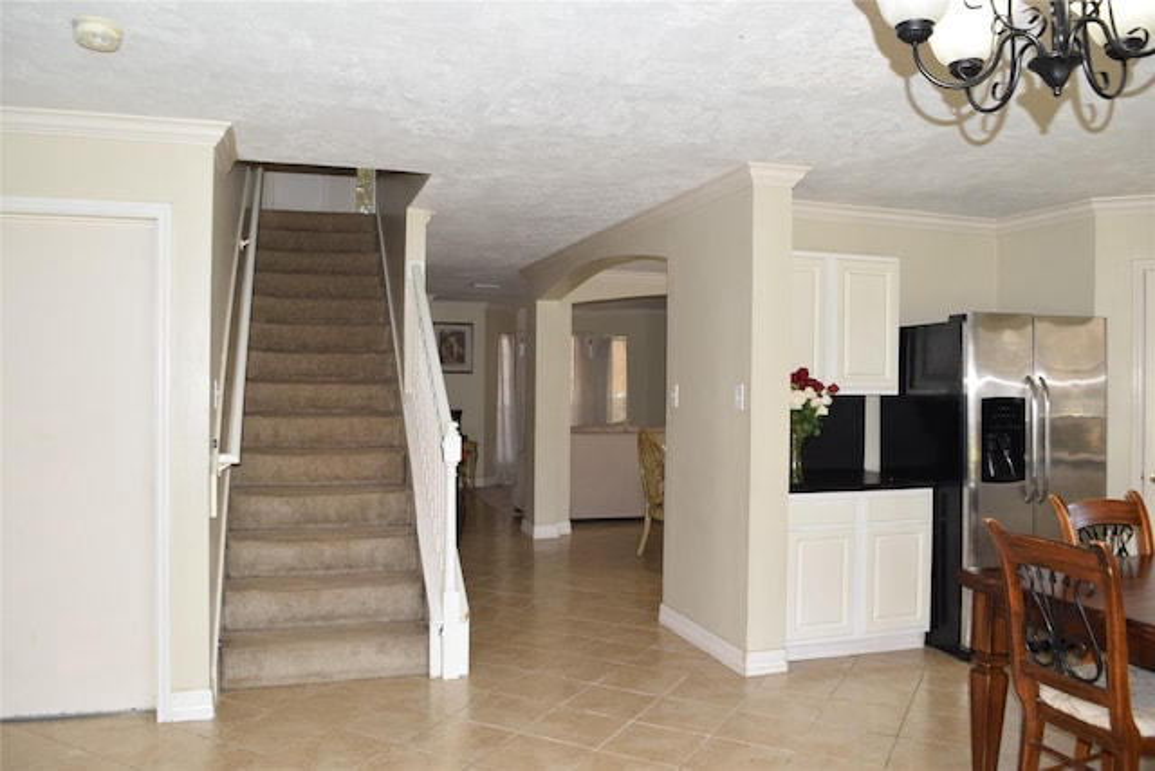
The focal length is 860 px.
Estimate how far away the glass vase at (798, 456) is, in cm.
453.1
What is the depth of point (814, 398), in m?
4.434
